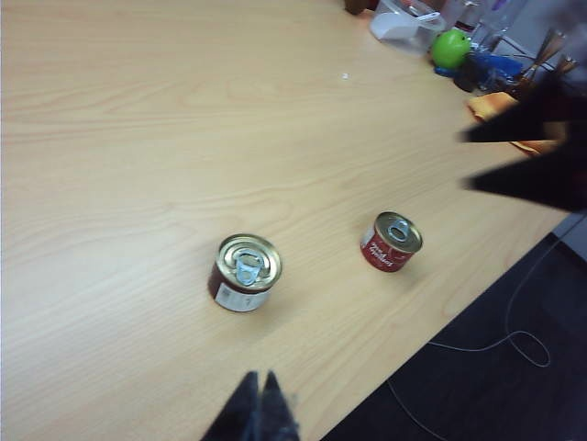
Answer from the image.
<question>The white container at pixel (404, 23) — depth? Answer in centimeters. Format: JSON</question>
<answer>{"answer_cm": 92.3}</answer>
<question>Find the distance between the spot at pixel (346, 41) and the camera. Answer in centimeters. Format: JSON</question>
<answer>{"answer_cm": 87.2}</answer>
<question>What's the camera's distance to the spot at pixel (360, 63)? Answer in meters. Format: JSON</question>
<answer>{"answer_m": 0.817}</answer>
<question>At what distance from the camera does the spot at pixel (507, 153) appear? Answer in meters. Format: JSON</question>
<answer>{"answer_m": 0.779}</answer>
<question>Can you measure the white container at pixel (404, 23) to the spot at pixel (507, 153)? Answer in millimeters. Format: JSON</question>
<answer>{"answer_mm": 377}</answer>
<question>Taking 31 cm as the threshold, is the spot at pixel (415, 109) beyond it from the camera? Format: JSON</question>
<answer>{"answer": true}</answer>
